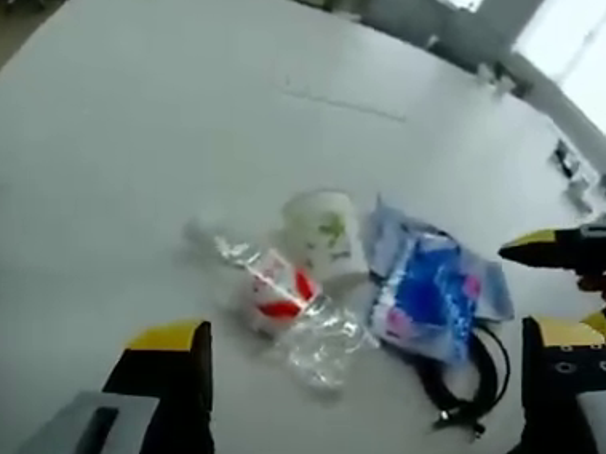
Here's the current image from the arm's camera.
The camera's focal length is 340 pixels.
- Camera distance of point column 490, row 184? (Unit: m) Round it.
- 0.61 m
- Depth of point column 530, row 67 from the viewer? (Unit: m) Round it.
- 2.14 m
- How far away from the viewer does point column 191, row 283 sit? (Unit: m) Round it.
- 0.27 m
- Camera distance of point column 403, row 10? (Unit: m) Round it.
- 1.98 m
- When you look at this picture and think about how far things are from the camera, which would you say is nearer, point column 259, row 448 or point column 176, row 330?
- point column 176, row 330
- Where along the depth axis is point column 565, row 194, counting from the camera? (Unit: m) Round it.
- 0.82 m
